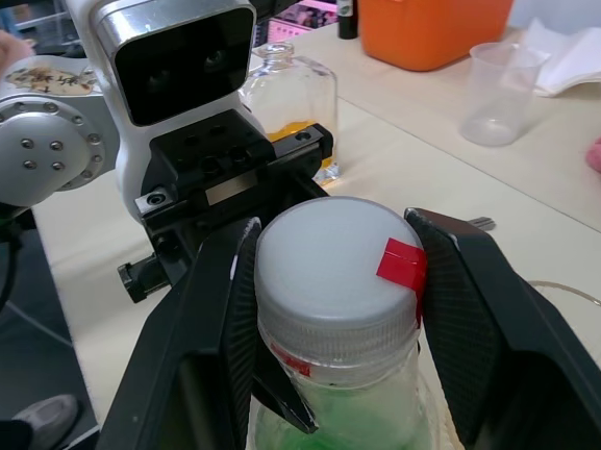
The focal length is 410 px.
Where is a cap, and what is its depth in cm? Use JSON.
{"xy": [330, 314], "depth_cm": 7.5}
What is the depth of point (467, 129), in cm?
45.3
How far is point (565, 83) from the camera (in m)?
0.49
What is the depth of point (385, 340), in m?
0.08
